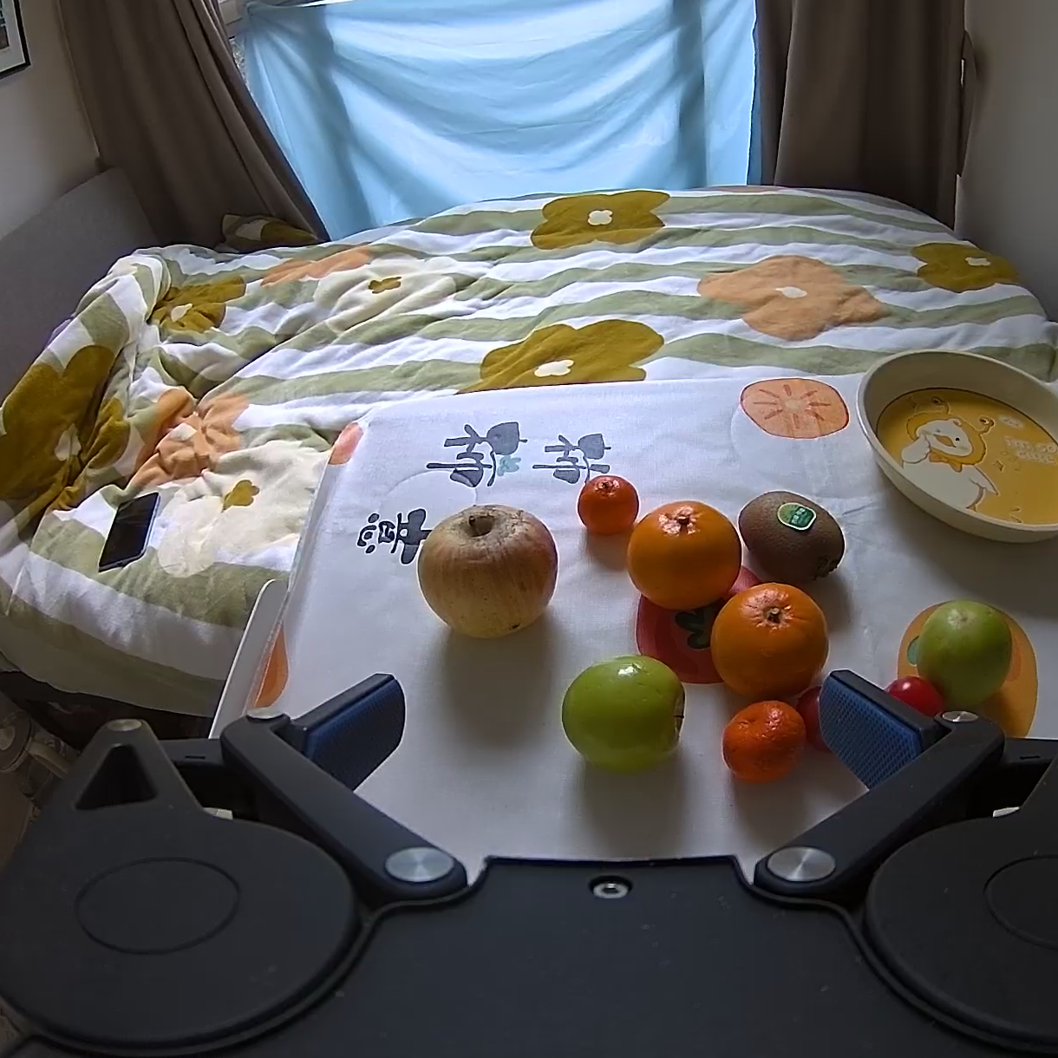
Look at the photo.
**Question:** To reach the reddish-yellow apple, does the kiwi need to go left or right, judging by the image? Return JSON.
**Answer:** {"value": "left"}

**Question:** With the reddish-yellow apple as reference, answer right or left: where is the phone in the image? Return JSON.
**Answer:** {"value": "left"}

**Question:** If the gripper fingers can only open to 10 cm, is the reddish-yellow apple narrow enough to fit between them? Return JSON.
**Answer:** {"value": true}

